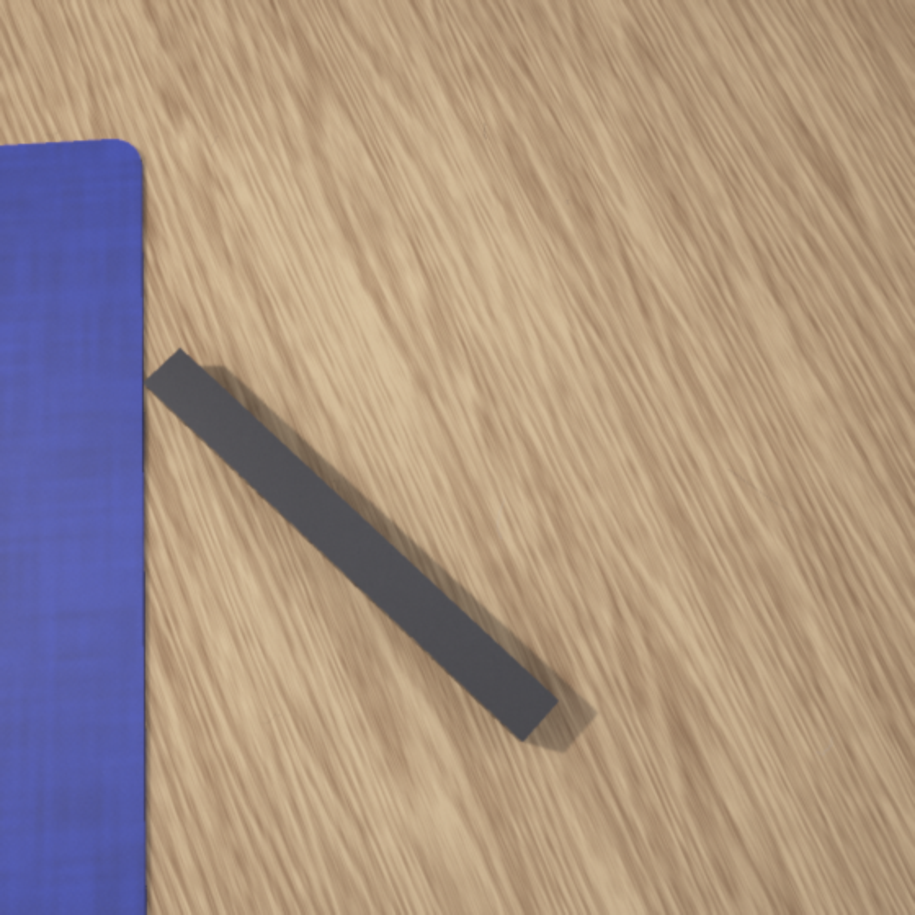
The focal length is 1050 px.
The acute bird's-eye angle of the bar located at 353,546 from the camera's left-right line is 43°.
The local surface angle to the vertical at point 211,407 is 90°.
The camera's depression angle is 76°.
